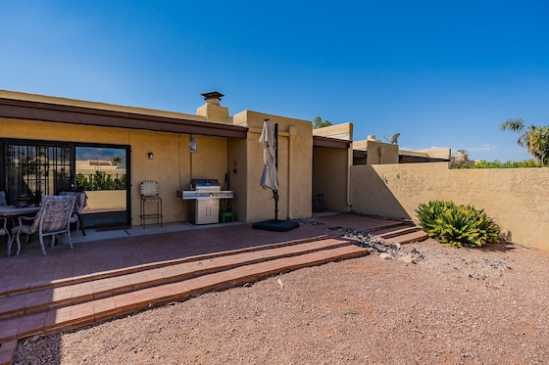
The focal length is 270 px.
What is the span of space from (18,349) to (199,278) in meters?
2.36

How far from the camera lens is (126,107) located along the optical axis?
885 centimetres

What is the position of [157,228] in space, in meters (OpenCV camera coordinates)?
(-3.56, 1.39, 7.99)

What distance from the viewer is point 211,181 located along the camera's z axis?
29.7 ft

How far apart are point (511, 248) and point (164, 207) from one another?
10301 mm

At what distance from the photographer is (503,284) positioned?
518cm

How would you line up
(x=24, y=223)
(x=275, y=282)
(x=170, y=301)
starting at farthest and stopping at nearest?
(x=24, y=223)
(x=275, y=282)
(x=170, y=301)

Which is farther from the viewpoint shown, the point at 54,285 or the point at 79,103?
the point at 79,103

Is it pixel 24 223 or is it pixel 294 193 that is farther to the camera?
pixel 294 193

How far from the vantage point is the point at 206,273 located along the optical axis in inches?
191

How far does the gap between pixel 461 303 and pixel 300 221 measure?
5804 millimetres

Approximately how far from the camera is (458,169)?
9149mm

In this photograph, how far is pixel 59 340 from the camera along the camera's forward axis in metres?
3.01

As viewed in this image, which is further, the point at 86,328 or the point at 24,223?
the point at 24,223

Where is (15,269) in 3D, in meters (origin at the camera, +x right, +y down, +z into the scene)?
(-4.44, 1.49, 4.44)

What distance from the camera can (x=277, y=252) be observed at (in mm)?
6063

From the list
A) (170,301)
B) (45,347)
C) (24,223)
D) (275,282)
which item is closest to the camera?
(45,347)

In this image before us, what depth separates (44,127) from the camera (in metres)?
6.82

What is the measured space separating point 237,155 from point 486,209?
805 cm

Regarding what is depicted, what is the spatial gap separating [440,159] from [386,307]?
18342mm

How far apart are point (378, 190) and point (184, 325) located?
9636 millimetres

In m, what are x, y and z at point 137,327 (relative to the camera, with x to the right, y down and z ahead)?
(-1.72, 1.82, 3.32)

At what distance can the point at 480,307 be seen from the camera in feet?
13.7
